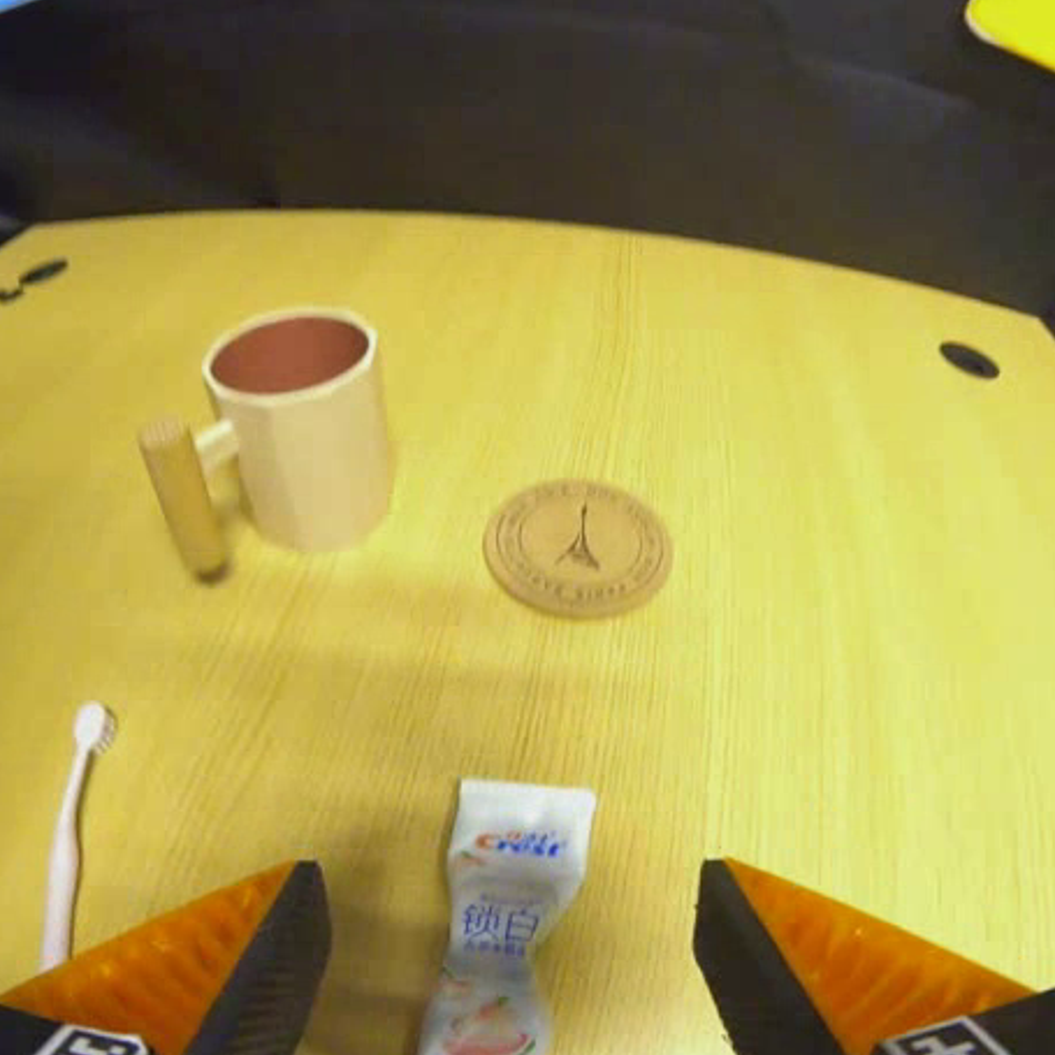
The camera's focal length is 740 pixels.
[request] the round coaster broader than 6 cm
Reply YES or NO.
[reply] YES
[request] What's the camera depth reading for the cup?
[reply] 32.0 cm
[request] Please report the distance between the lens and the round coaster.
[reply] 34.8 cm
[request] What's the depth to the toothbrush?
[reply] 26.8 cm
